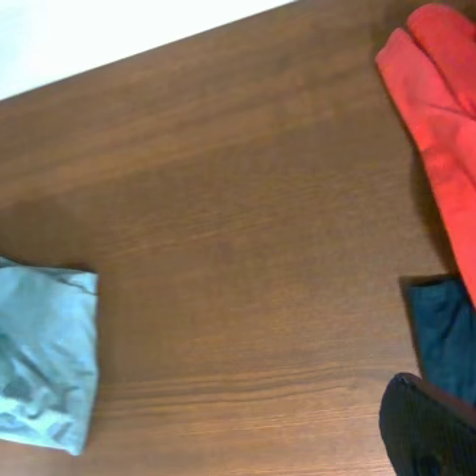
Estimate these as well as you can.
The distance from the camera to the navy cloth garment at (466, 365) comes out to 38 cm.
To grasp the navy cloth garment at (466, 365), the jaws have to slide right.
